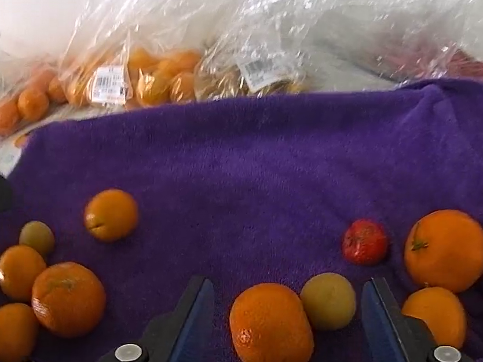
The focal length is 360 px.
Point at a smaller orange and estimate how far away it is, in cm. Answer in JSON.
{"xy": [434, 315], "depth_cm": 13.7}
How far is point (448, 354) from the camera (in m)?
0.07
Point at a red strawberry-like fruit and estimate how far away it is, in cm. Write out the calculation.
Pixel: (364, 242)
Edges: (341, 242), (389, 242)
Apparent size = 389 - 341 = 48 px
Physical size ≈ 2.5 cm
Distance = focal length × physical size / apparent size = 360 × 2.5 / 48 = 18.8 cm
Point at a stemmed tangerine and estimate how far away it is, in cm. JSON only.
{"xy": [446, 250], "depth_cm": 15.2}
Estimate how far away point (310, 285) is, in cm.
15.9
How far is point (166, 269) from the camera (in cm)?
18.9
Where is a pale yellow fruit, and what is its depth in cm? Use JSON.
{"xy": [327, 300], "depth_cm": 15.2}
